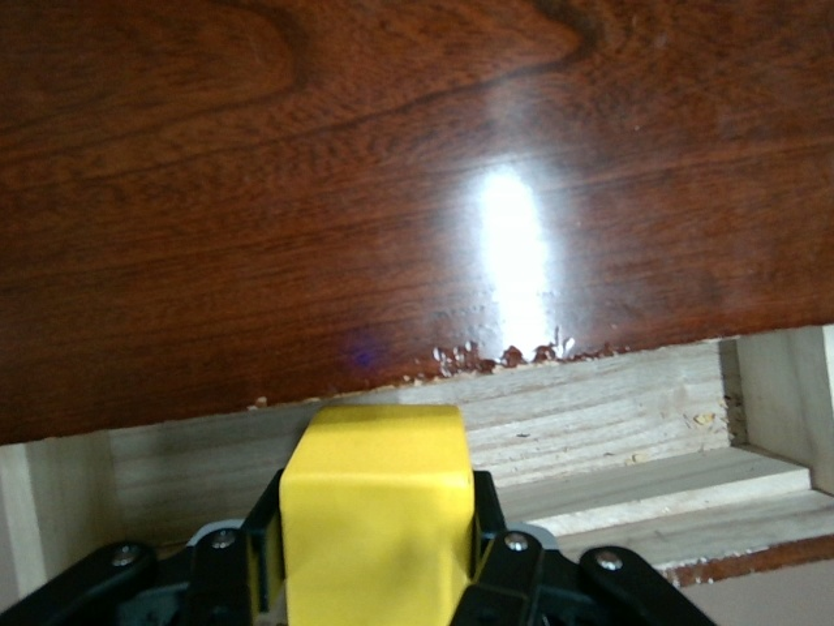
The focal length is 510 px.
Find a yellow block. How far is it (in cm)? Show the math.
Pixel: (378, 496)
Edge pixels: (282, 515), (472, 515)
Size in the image = 472 - 282 = 190 px
Actual size ≈ 4.9 cm
Distance = focal length * actual size / size in the image = 510 * 4.9 / 190 = 13.2 cm
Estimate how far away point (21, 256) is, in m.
0.148
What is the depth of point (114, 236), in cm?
15.0
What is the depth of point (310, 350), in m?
0.152
